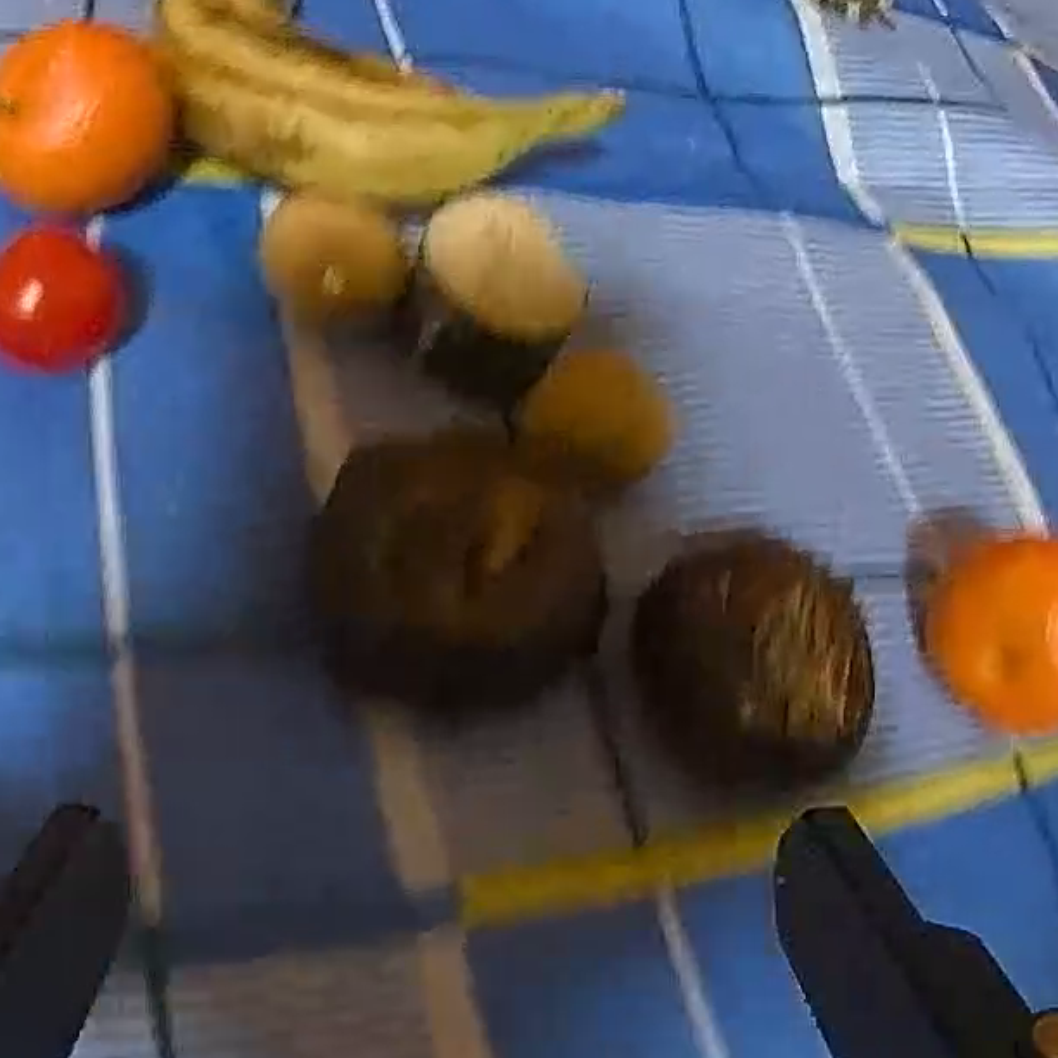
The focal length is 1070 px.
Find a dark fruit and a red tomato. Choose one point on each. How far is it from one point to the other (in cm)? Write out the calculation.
Dark fruit: pixel (752, 656), depth ~ 16.7 cm
Red tomato: pixel (50, 296), depth ~ 16.5 cm
Difference in the image plane ~ 13.0 cm
Depth difference = 16.7 - 16.5 = 0.2 cm
Straight-line distance = sqrt(difference in the image plane**2 + depth difference**2) = sqrt(13.0**2 + 0.2**2) = 13.0 cm
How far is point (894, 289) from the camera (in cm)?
26.8
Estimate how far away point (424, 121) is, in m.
0.18
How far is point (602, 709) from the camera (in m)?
0.18
